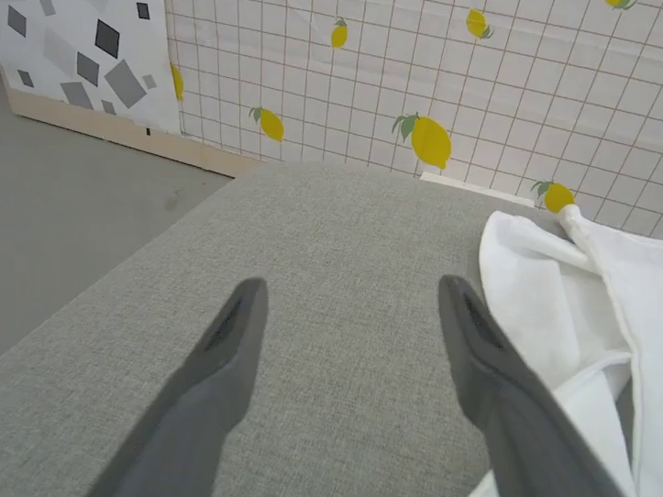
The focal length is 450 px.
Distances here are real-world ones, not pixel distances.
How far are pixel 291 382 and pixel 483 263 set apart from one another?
0.144m

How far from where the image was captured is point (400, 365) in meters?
0.218

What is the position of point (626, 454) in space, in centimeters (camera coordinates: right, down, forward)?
(11.8, 8.2, 17.4)

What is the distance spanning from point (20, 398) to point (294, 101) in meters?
0.828

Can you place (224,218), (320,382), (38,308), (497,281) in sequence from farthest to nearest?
(38,308) → (224,218) → (497,281) → (320,382)

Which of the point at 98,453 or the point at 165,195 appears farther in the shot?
the point at 165,195

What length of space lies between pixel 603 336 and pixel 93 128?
1.275m

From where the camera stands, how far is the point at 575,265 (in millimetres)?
275

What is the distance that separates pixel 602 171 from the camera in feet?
2.580

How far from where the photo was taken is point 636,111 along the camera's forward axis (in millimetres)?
721

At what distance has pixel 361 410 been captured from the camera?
0.647 feet

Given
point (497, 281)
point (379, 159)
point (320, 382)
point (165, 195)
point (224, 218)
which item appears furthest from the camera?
point (165, 195)

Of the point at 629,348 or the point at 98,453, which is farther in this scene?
the point at 629,348

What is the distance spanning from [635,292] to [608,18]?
1.981 feet

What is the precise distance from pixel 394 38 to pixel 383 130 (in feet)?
0.552

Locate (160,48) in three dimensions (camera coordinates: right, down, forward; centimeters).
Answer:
(-36.6, -43.1, 97.4)

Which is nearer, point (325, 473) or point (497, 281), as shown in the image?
point (325, 473)

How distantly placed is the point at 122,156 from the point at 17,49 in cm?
37.0

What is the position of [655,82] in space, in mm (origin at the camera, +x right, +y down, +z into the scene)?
(506, -261, 692)

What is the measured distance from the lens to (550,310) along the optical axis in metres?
0.242

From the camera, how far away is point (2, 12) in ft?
3.536

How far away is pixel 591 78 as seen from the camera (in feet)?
2.370

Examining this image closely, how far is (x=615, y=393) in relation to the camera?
19.8cm
